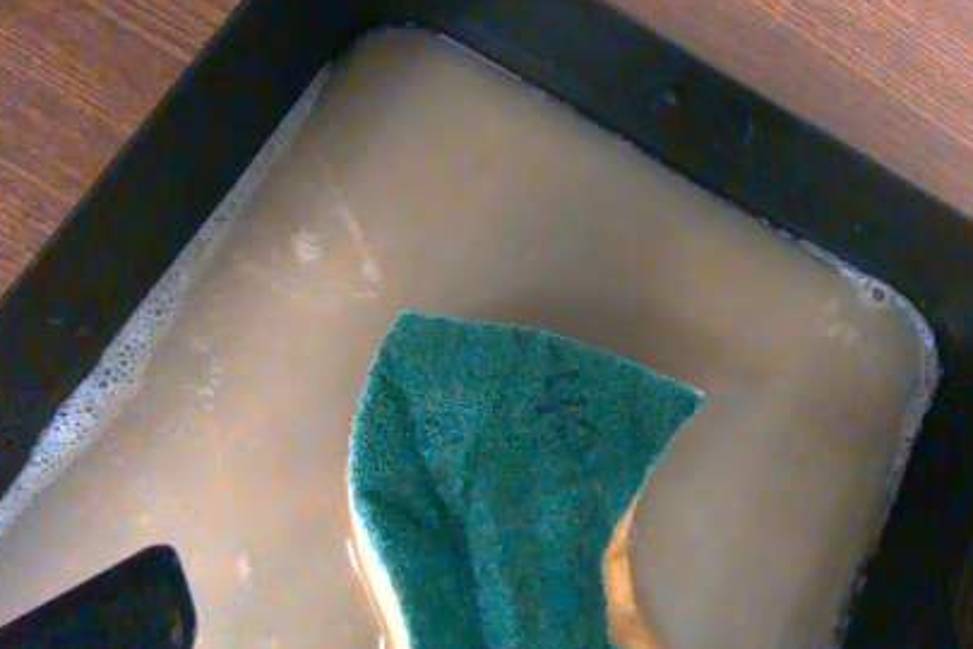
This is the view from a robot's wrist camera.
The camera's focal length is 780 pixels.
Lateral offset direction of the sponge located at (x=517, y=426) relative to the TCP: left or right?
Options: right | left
left
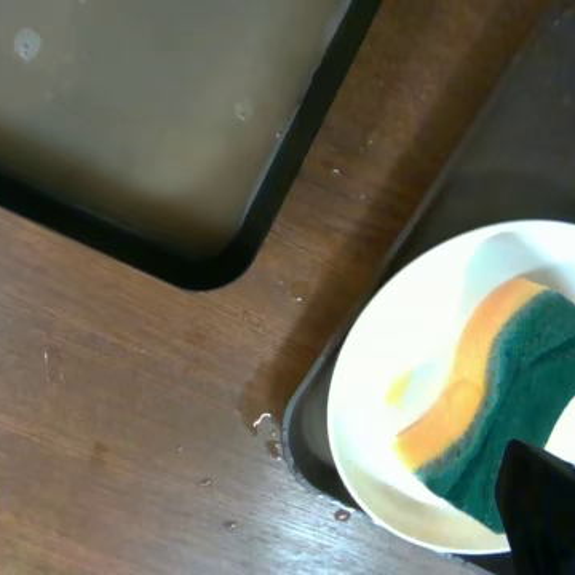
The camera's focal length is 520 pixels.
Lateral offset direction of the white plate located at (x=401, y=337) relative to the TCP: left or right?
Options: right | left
right
